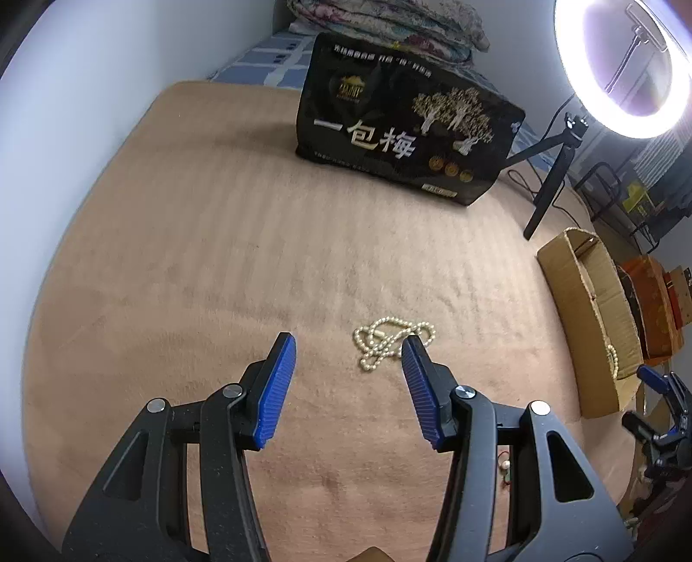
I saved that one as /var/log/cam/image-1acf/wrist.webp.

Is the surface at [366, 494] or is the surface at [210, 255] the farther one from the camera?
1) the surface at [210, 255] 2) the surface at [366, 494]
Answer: 1
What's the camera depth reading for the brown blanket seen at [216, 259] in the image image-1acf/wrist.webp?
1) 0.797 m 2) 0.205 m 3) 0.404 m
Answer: 2
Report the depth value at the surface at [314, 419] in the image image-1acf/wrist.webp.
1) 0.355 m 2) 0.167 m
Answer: 2
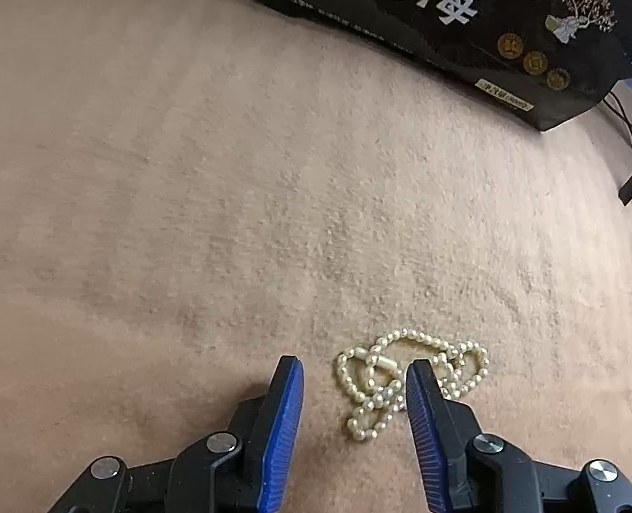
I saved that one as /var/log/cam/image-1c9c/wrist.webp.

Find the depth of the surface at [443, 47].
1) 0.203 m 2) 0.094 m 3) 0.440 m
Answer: 1
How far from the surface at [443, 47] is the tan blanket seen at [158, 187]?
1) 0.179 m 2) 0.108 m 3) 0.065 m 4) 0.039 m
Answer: 1
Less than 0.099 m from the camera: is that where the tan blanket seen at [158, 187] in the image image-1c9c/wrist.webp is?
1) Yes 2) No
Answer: 2
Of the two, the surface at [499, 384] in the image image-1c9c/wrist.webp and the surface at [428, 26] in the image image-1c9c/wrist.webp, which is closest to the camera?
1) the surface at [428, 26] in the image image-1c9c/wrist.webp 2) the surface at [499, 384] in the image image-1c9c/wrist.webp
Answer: 2
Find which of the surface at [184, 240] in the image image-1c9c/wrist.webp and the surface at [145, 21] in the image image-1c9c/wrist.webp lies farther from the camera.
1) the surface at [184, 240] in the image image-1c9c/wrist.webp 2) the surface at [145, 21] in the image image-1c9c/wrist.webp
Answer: 2
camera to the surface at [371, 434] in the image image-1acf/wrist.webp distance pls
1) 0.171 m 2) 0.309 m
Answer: 1
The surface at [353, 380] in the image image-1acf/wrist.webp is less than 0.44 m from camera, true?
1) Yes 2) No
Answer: 1
